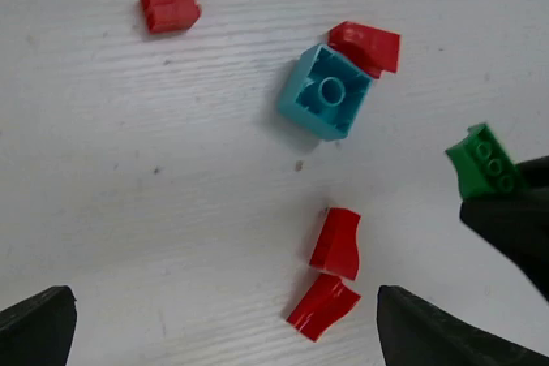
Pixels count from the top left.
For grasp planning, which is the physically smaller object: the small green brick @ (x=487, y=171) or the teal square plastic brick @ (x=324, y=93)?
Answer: small green brick
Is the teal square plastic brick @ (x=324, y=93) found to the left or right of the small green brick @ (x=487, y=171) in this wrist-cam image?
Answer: left
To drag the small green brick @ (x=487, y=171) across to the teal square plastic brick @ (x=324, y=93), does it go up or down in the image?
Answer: up
